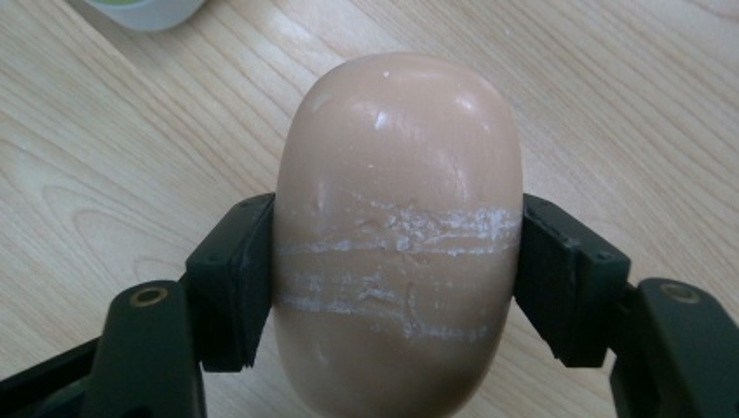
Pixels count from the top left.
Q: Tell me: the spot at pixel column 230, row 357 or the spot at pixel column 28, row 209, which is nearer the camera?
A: The spot at pixel column 230, row 357
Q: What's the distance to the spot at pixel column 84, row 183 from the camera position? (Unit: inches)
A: 5.7 inches
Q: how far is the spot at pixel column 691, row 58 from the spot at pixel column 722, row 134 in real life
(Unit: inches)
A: 1.3 inches
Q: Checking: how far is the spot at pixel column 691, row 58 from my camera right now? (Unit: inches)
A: 5.6 inches
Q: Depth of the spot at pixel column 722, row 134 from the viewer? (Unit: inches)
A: 5.7 inches
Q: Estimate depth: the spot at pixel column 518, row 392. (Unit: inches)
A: 5.9 inches
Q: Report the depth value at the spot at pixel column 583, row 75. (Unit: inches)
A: 5.7 inches
